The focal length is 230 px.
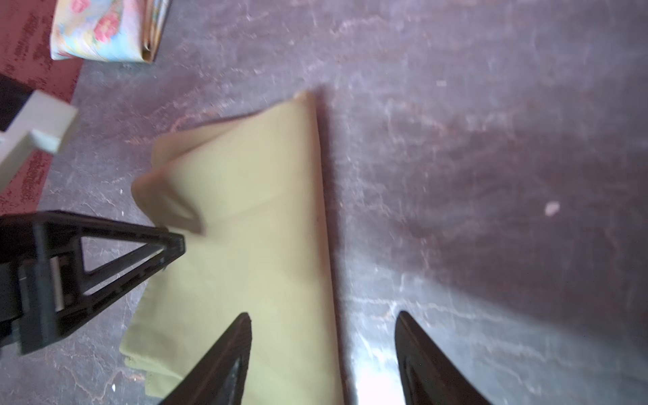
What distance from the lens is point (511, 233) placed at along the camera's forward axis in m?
0.134

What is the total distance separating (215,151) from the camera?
7.55 inches

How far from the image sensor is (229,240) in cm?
18.8

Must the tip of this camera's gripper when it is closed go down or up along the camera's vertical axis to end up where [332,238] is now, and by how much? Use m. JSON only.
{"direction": "up", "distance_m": 0.020}

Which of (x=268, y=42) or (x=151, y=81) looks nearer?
(x=268, y=42)

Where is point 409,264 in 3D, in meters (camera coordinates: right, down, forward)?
(0.060, 0.043, 0.152)

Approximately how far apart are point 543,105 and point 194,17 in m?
0.372

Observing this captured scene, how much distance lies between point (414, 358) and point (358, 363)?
98 mm

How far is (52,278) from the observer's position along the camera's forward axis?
12.1 centimetres

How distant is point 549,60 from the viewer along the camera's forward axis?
0.139 metres

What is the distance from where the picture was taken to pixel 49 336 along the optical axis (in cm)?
12.0

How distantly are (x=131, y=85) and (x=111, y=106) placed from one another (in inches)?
1.99

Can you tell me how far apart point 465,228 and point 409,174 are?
47 millimetres

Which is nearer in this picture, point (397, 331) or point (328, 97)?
point (397, 331)

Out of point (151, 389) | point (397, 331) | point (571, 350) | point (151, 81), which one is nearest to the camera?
point (397, 331)

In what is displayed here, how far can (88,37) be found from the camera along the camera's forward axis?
0.321 meters

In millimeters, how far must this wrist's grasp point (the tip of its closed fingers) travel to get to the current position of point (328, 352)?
75

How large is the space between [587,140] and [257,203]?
207mm

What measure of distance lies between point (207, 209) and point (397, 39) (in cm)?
20.4

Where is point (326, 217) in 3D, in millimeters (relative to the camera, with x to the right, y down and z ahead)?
(5, 16, 181)

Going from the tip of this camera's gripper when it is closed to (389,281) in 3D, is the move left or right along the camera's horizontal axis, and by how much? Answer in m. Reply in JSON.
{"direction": "right", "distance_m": 0.049}

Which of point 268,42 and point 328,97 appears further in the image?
point 268,42

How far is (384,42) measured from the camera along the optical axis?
0.602ft

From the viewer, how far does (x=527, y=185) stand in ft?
0.441

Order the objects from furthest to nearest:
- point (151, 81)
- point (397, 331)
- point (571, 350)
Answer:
point (151, 81) → point (571, 350) → point (397, 331)

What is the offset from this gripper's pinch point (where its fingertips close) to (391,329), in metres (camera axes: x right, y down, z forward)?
(0.049, 0.032, 0.057)

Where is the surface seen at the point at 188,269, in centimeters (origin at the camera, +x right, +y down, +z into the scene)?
(-11.9, 6.2, 20.7)
